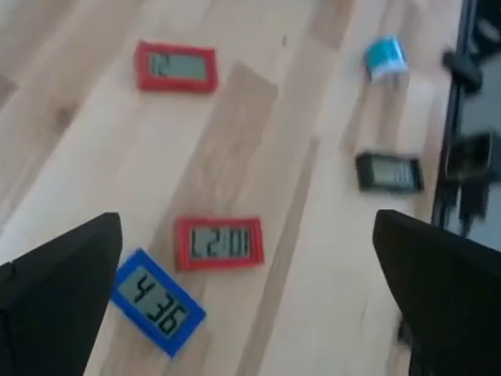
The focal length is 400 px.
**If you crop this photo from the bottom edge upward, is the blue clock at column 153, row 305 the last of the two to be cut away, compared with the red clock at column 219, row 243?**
No.

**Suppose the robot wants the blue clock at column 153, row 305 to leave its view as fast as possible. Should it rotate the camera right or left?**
Right.

